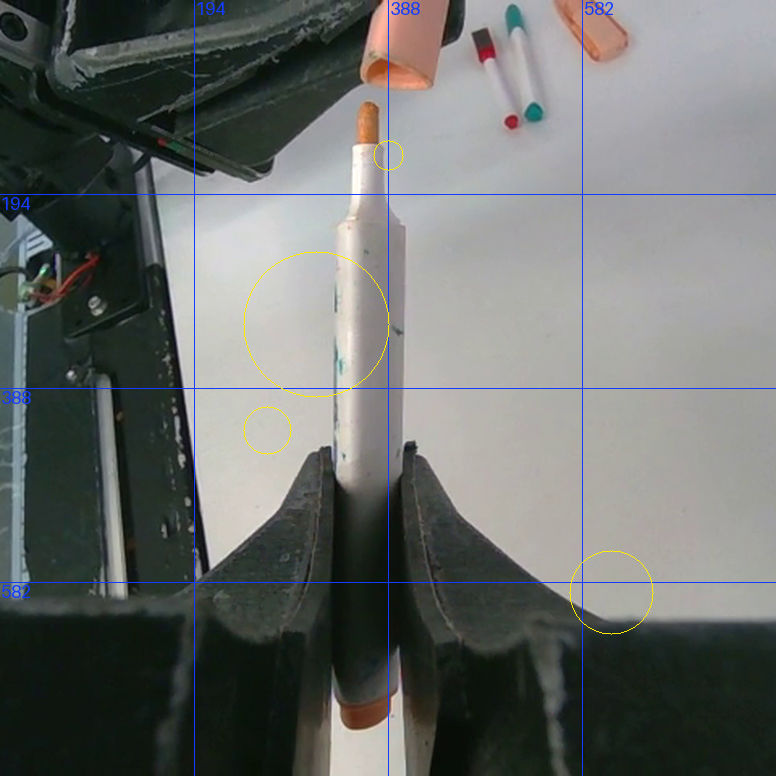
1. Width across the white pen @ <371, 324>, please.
1.2 cm
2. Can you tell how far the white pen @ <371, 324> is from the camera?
11.8 cm
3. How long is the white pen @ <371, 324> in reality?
10.7 cm
